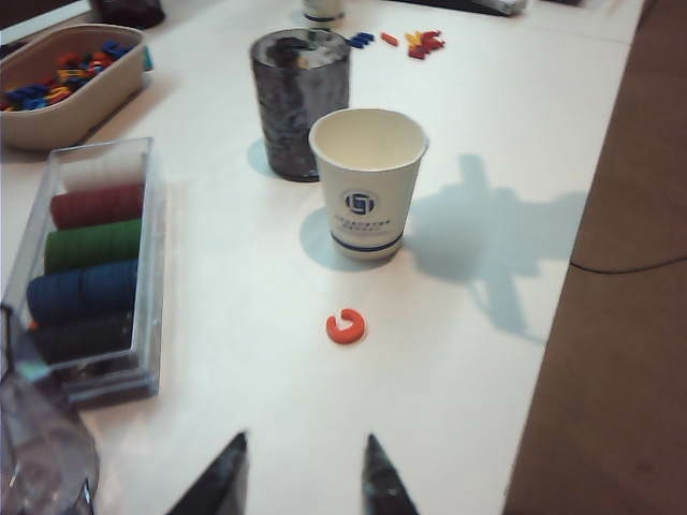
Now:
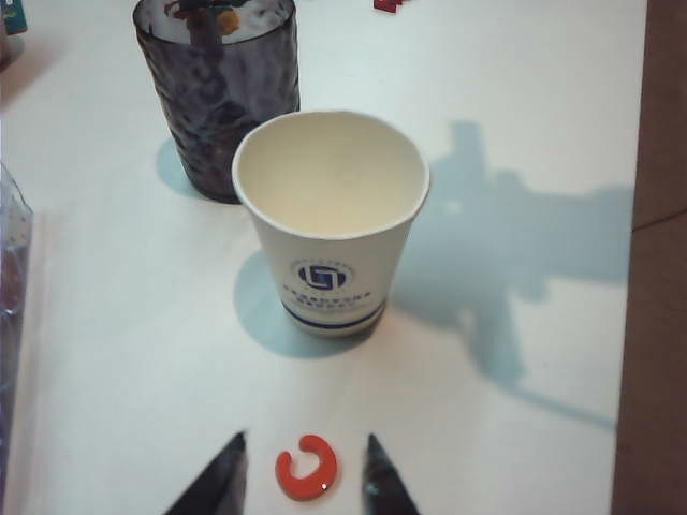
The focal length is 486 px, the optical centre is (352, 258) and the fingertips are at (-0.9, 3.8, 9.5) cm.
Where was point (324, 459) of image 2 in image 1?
[357, 323]
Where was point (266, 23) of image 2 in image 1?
[330, 59]
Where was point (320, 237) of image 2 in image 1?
[360, 170]
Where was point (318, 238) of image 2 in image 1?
[358, 171]
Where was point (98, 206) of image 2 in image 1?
[209, 180]
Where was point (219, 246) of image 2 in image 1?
[289, 207]
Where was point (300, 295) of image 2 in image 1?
[345, 221]
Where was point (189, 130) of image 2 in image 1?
[276, 127]
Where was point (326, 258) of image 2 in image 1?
[363, 187]
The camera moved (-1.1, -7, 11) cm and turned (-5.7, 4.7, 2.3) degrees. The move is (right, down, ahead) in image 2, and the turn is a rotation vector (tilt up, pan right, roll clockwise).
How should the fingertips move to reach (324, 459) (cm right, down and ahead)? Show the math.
Match in image 1: (357, 323)
Lens distortion: small
With the camera's turn undone = (357, 323) rotated by (5.7, -4.7, -2.3) degrees = (319, 275)
Parallax in y = 275 - 459 = -184 px
Pixels from centre = 275 - 258 = 17 px
Depth = (focal length * move down - pixels from centre * move ahead) / parallax = (486 * (-7) - 17 * 11) / (-184) = (-3402 - 187) / (-184) = -3589 / (-184) = 19.5 cm
Right of the camera = (x - centre x) * depth / focal length = (324 - 352) * 19.5 / 486 = -1.1 cm
Down from the camera = (y - centre y) * depth / focal length = (459 - 258) * 19.5 / 486 = 8.1 cm
Offset = (right, down, depth) - fingertips = (-1.1, 8.1, 19.5) - (-0.9, 3.8, 9.5) = (-0.2, 4.3, 10.0) cm
Between the fingers? no
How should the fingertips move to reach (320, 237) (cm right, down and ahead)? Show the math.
Match in image 1: (360, 170)
Lens distortion: small
With the camera's turn undone = (360, 170) rotated by (5.7, -4.7, -2.3) degrees = (315, 119)
Parallax in y = 119 - 237 = -118 px
Pixels from centre = 119 - 258 = -139 px
Depth = (focal length * move down - pixels from centre * move ahead) / parallax = (486 * (-7) - (-139) * 11) / (-118) = (-3402 - (-1529)) / (-118) = -1873 / (-118) = 15.9 cm
Right of the camera = (x - centre x) * depth / focal length = (320 - 352) * 15.9 / 486 = -1.0 cm
Down from the camera = (y - centre y) * depth / focal length = (237 - 258) * 15.9 / 486 = -0.7 cm
Offset = (right, down, depth) - fingertips = (-1.0, -0.7, 15.9) - (-0.9, 3.8, 9.5) = (-0.1, -4.5, 6.4) cm
Between the fingers? no
